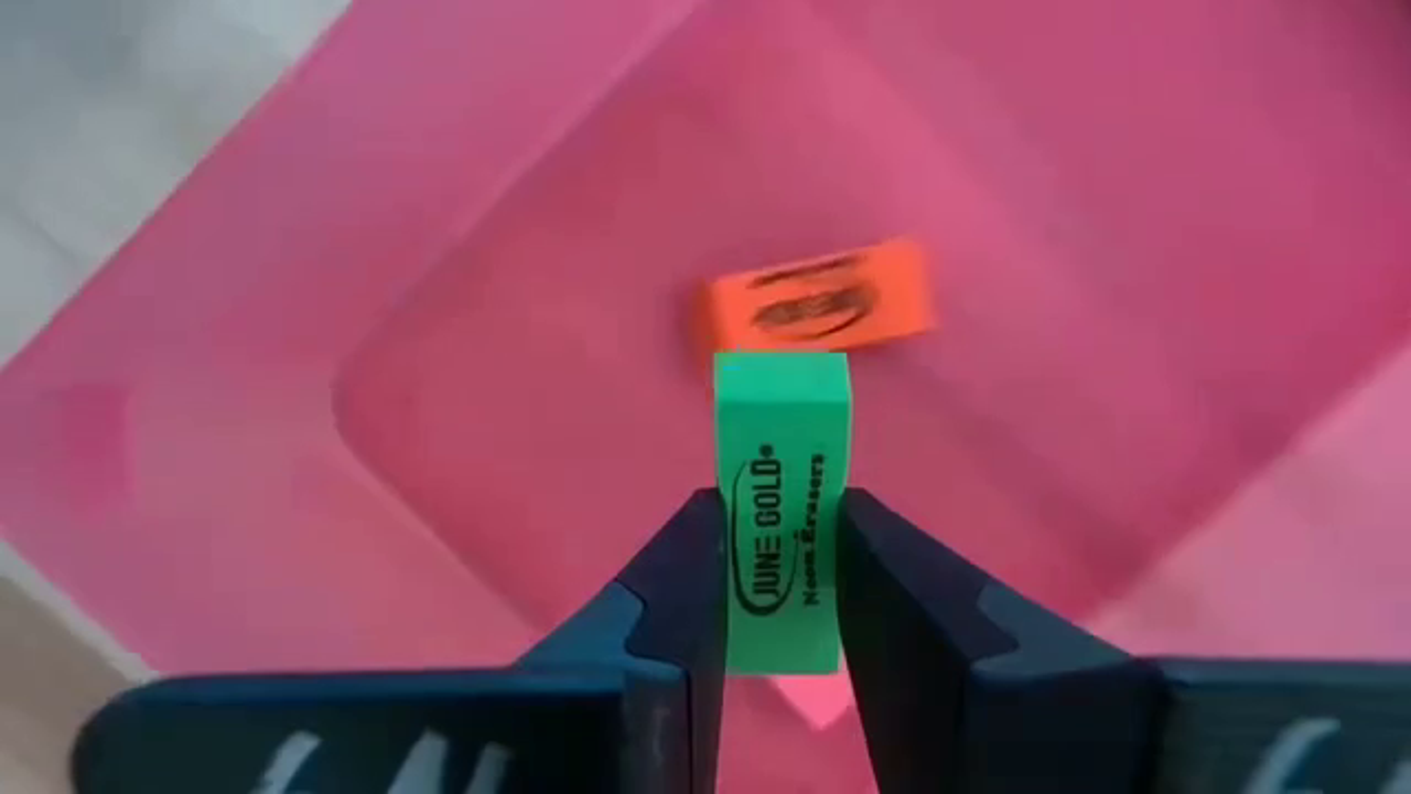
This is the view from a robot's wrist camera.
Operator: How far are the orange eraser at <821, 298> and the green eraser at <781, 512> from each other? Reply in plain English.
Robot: A string stretched from the orange eraser at <821, 298> to the green eraser at <781, 512> would measure 69 mm.
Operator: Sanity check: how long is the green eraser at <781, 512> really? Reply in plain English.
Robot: End to end, the green eraser at <781, 512> spans about 47 mm.
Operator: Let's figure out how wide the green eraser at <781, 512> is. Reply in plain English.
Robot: The green eraser at <781, 512> has a width of 15 mm.
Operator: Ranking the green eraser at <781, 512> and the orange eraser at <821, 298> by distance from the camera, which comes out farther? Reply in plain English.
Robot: Checking the green eraser at <781, 512> against the orange eraser at <821, 298>, the farther from the camera turns out to be the orange eraser.
